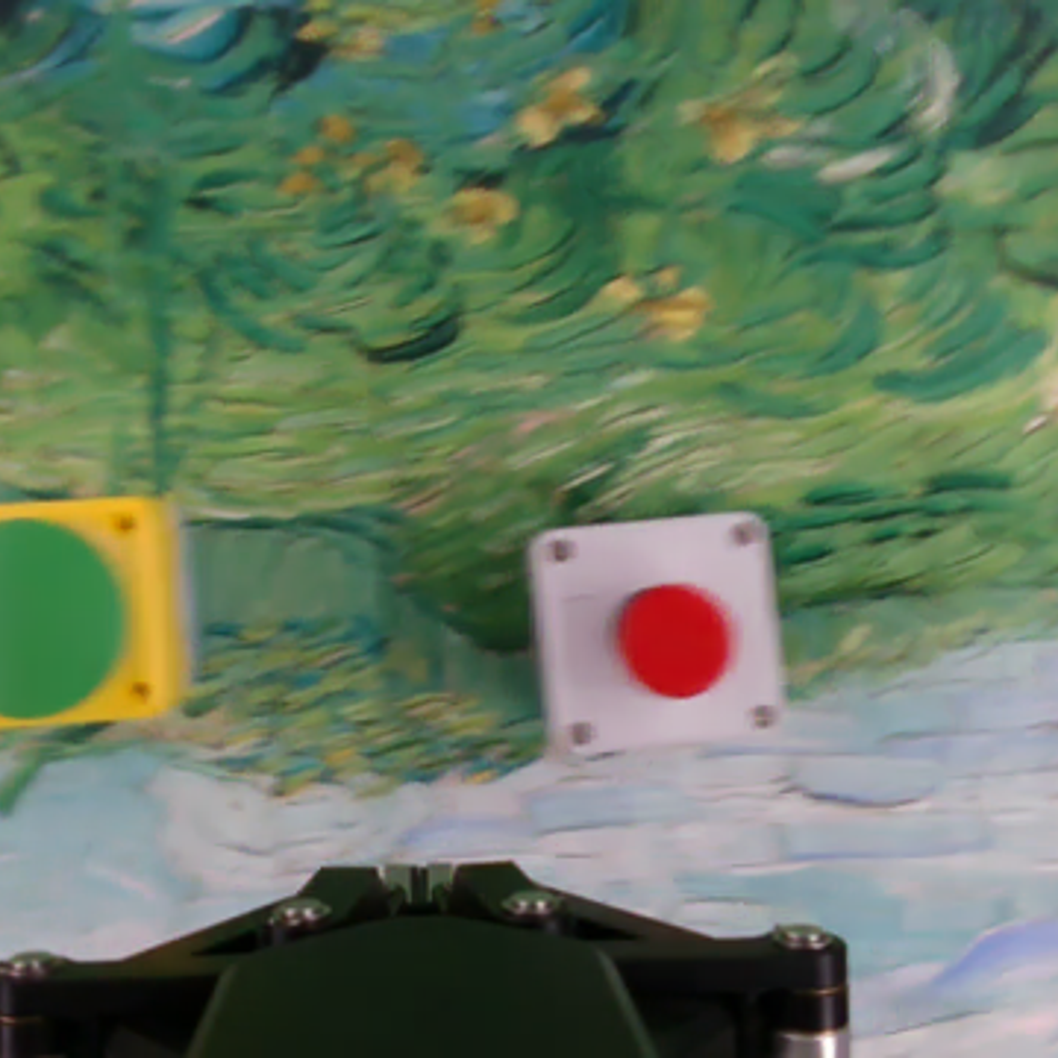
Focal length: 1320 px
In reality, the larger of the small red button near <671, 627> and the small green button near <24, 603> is the small green button.
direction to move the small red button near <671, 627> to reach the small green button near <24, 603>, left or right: left
